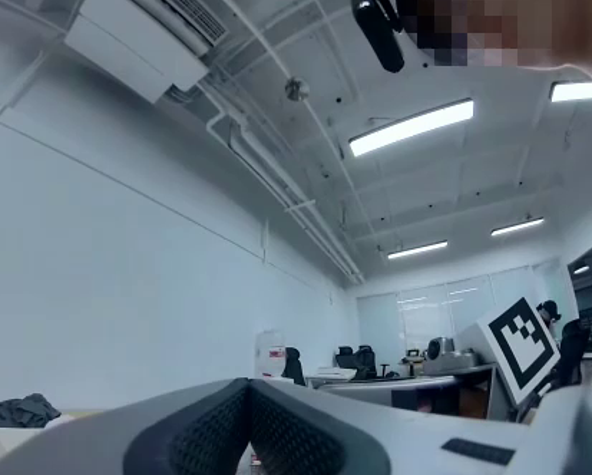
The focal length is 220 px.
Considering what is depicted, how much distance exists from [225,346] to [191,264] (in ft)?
2.577

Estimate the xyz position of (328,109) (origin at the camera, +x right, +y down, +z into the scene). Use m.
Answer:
(0.458, -1.632, 2.685)

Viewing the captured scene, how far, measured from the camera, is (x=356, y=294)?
563.2cm

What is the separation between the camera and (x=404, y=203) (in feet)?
15.305

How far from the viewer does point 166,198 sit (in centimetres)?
154.7

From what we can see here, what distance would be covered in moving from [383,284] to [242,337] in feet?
14.989

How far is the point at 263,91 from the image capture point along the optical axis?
2.324 metres

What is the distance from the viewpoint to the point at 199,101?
1985 millimetres

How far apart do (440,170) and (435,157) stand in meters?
0.410

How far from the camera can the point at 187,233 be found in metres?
1.644

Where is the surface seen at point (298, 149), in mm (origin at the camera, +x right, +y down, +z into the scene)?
(67, -1302, 3214)

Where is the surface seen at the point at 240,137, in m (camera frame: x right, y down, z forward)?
(-0.481, -0.936, 1.897)

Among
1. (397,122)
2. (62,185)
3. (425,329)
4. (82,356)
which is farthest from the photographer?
(425,329)

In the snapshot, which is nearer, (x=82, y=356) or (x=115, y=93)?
(x=82, y=356)

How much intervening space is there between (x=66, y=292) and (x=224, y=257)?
4.462 feet

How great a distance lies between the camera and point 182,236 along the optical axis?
159.5 cm

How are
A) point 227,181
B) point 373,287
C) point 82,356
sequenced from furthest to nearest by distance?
point 373,287 > point 227,181 > point 82,356

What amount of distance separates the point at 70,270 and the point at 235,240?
154.8 centimetres

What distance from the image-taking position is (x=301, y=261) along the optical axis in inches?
141.62

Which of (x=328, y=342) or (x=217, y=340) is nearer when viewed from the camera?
(x=217, y=340)

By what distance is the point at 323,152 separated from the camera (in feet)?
11.151

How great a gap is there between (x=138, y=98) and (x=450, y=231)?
6.592 meters

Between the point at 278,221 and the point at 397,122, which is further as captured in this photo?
the point at 278,221
